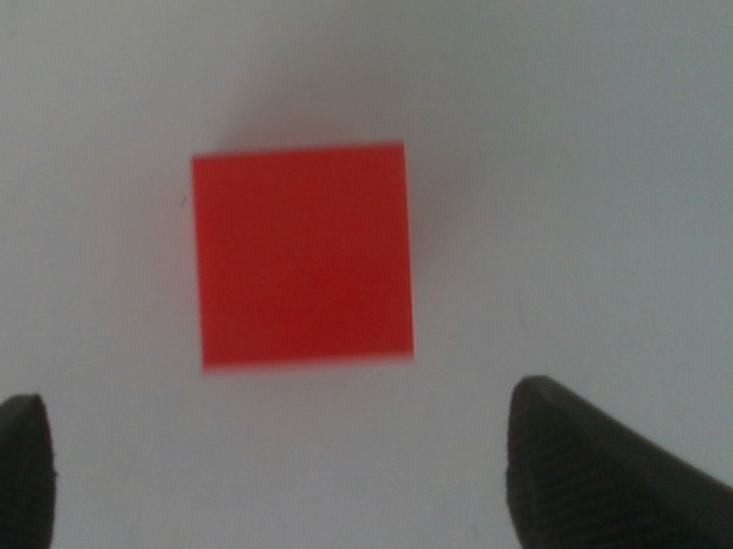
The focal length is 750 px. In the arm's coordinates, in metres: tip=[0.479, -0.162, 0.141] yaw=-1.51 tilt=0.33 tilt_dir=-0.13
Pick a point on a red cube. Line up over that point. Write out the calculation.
Red cube: pixel (303, 255)
Going straight down, the gripper lands at: (268, 378)
Offset right in the picture ≈ 0.009 m
Offset up in the picture ≈ 0.028 m
Picture right, in the arm's axes = (cos(yaw), sin(yaw)) = (cos(-1.51), sin(-1.51)) = (0.061, -0.998)
Picture up, in the arm's axes = (-sin(yaw), cos(yaw)) = (0.998, 0.061)
Move = offset right · picture right + offset up · picture up = 0.009 · (0.061, -0.998) + 0.028 · (0.998, 0.061) = (0.028, -0.007) m
New position = tip + move = (0.479, -0.162) + (0.028, -0.007) = (0.507, -0.169) m
Length of the move = √(0.028² + (-0.007)²) = 0.029 m
Already lined up (within 0.02 m)? 0.029 ≥ 0.02, so no
